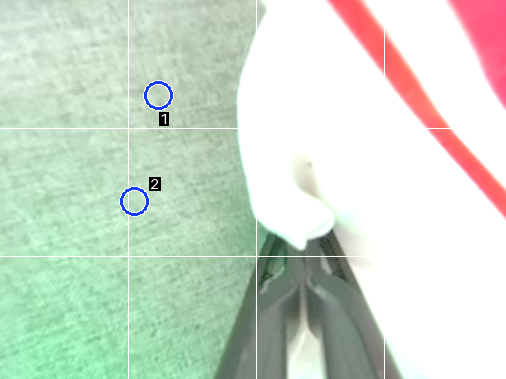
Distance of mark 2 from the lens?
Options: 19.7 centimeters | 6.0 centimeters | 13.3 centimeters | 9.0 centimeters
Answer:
9.0 centimeters
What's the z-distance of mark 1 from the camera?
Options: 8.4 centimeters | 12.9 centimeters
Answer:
8.4 centimeters
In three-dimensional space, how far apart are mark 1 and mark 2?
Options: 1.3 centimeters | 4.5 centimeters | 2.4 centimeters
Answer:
2.4 centimeters
